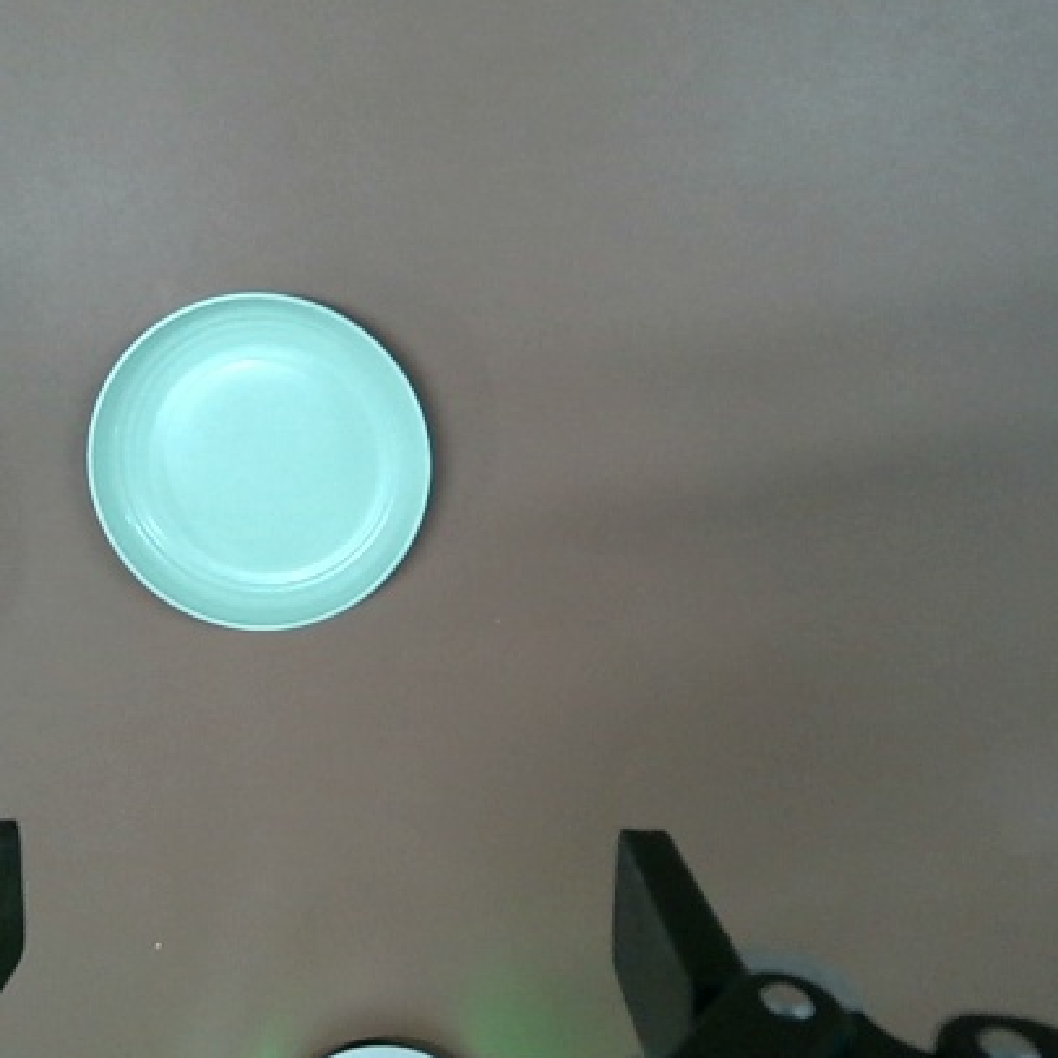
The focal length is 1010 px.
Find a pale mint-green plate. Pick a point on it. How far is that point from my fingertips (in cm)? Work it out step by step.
Where the fingertips would meet: at (320, 888), depth ≈ 16.4 cm
Pale mint-green plate: at (256, 444), depth ≈ 60.0 cm
Forward = object depth - fingertip depth = 60.0 - 16.4 = 43.6 cm
Right of the fingertips ≈ -6.5 cm
Down from the fingertips ≈ -9.9 cm
Straight-line distance = √(forward² + right² + down²) = √(43.6² + (-6.5)² + (-9.9)²) = 45.2 cm
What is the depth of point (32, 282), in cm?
58.3
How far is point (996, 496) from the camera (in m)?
0.614
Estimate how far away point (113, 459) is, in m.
0.590
